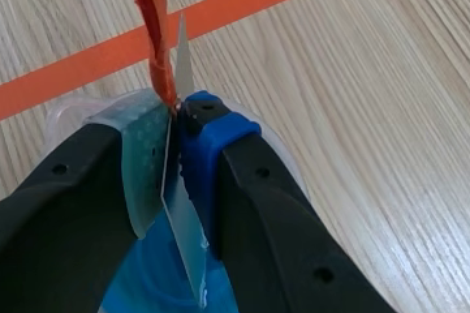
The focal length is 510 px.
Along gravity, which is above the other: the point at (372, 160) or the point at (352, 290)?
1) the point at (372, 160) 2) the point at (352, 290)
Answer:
2)
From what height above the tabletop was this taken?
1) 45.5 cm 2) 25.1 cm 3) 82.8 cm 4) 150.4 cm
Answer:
2)
